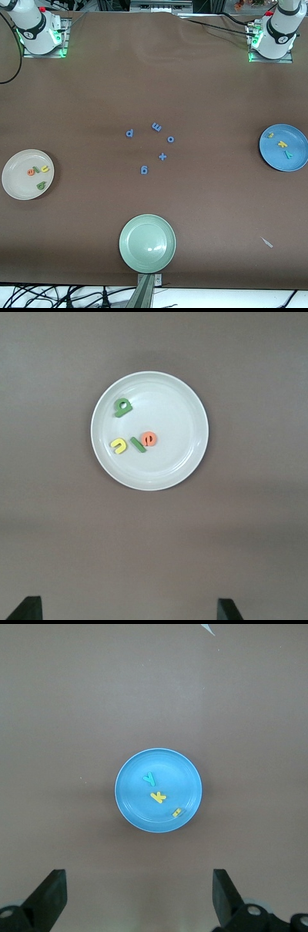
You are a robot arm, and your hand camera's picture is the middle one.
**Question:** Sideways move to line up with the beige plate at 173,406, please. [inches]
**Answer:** Measured left/right from the fingertips, the beige plate at 173,406 sits 2.0 in right.

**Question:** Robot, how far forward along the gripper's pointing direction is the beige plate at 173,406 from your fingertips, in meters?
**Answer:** The remaining forward travel before the fingers are even with the beige plate at 173,406 is 0.368 m.

